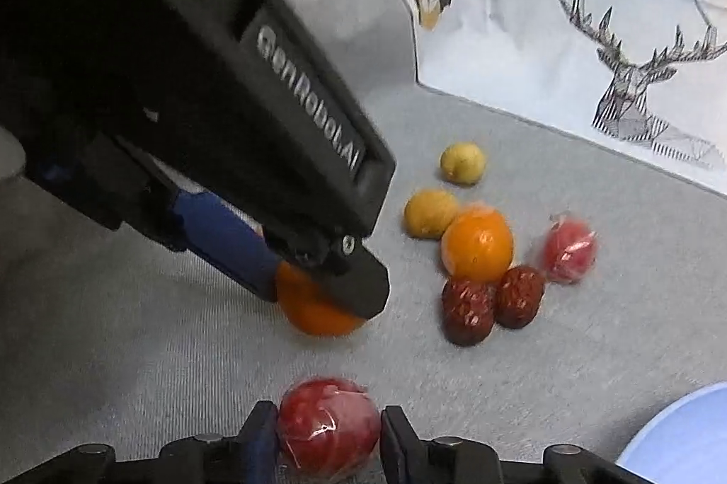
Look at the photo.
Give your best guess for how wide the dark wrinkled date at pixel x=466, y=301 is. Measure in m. 0.021 m
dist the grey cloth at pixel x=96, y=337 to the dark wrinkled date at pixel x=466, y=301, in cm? 16.2 cm
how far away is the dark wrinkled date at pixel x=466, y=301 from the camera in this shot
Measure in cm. 21.2 cm
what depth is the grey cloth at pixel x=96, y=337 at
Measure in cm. 22.3 cm
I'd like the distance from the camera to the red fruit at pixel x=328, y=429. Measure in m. 0.134 m
